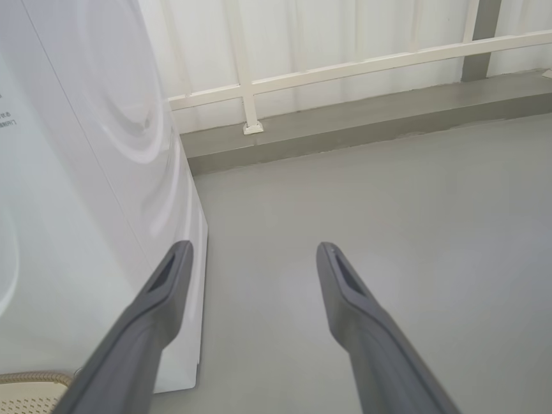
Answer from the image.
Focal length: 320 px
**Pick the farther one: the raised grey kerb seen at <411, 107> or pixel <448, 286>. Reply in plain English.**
As for the raised grey kerb seen at <411, 107> and pixel <448, 286>, the farther away is the raised grey kerb seen at <411, 107>.

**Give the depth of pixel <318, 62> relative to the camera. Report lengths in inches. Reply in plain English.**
The camera sees pixel <318, 62> at a depth of 45.1 inches.

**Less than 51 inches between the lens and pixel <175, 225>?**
Yep.

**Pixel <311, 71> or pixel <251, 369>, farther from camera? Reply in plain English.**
Of pixel <311, 71> and pixel <251, 369>, the one farther from the camera is pixel <311, 71>.

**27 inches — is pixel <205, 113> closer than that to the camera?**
Nope.

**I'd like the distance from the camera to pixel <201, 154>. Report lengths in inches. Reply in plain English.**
Measured from the camera, pixel <201, 154> is 43.1 inches away.

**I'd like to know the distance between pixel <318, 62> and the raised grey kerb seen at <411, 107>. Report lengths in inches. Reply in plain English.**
The distance separating pixel <318, 62> and the raised grey kerb seen at <411, 107> is roughly 14.4 inches.

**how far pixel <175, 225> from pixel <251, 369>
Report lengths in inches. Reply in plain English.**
From pixel <175, 225> to pixel <251, 369> it is 11.2 inches.

